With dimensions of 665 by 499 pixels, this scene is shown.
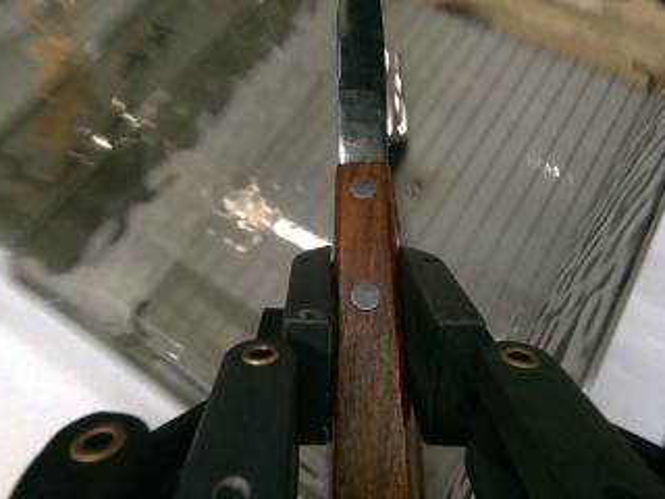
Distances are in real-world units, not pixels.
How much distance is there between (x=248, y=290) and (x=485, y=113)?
0.15 m

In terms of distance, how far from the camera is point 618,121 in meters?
0.23

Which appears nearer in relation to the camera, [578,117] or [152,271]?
[152,271]

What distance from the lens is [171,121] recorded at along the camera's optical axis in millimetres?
234

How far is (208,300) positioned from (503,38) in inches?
8.42

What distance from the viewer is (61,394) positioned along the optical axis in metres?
0.19

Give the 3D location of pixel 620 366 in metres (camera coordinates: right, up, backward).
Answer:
(0.115, -0.047, -0.184)

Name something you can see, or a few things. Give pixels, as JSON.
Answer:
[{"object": "riveted wooden handle", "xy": [362, 344]}]

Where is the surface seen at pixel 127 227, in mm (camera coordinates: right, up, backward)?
(-100, 11, -217)

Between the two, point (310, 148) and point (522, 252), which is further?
point (310, 148)

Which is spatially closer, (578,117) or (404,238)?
(404,238)

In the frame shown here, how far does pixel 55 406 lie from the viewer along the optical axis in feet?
0.61

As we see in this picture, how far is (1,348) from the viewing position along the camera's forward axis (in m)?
0.20

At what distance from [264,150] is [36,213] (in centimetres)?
10.7

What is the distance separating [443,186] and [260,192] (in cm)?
8.9

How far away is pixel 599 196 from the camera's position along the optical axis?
216 mm

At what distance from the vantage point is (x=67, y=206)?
19.9cm

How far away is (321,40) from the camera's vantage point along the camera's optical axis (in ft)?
0.84
